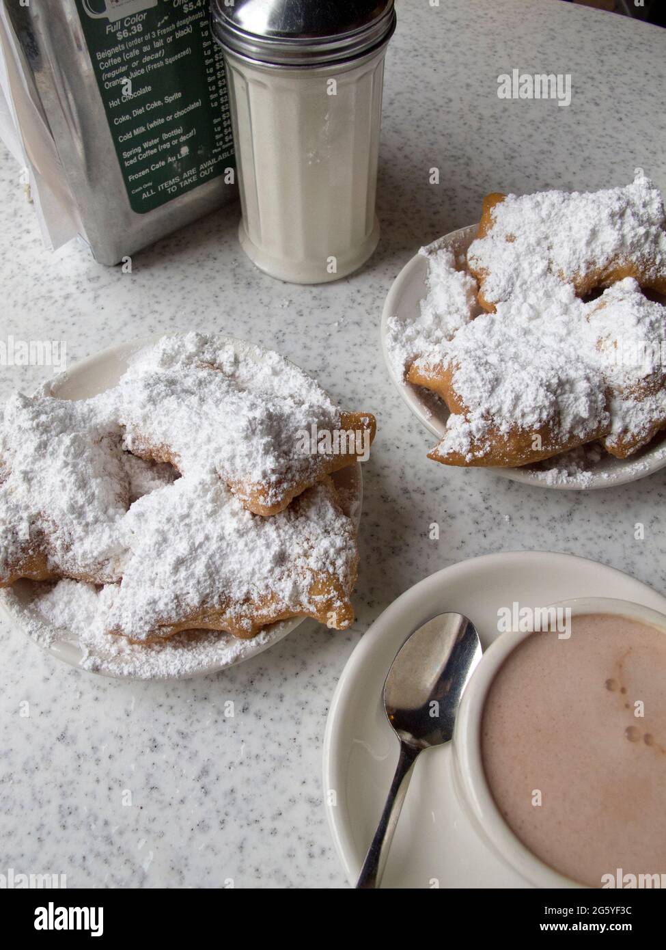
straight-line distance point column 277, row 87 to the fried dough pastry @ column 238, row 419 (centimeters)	12.8
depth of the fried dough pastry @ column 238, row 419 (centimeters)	34.8
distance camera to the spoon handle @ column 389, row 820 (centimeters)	31.5
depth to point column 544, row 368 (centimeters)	37.8
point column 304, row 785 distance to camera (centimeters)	34.1
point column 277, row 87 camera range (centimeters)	37.7
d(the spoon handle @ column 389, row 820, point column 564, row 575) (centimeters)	10.1
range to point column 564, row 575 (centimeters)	34.9
